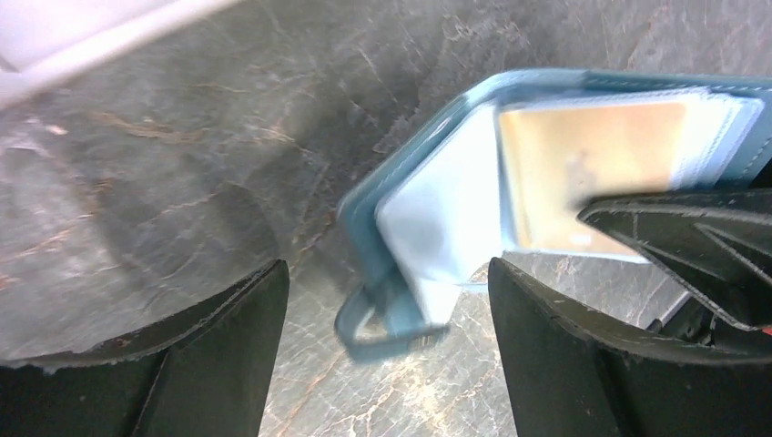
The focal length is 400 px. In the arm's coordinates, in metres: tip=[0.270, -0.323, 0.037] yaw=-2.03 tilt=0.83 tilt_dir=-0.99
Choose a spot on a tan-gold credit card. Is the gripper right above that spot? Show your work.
Tan-gold credit card: pixel (587, 168)
Spot straight below the gripper: (387, 268)
Gap right in the image ≈ 0.059 m
Gap up in the image ≈ 0.038 m
Image right, in the arm's axes = (cos(yaw), sin(yaw)) = (cos(-2.03), sin(-2.03)) = (-0.443, -0.896)
Image up, in the arm's axes = (-sin(yaw), cos(yaw)) = (0.896, -0.443)
Move = gap right × image right + gap up × image up = 0.059 × (-0.443, -0.896) + 0.038 × (0.896, -0.443) = (0.008, -0.070) m
Target = tip + move = (0.270, -0.323) + (0.008, -0.070) = (0.278, -0.393) m
Length of the move = √(0.008² + (-0.070)²) = 0.070 m
Lined up (within 0.02 m)? 0.070 ≥ 0.02, so no
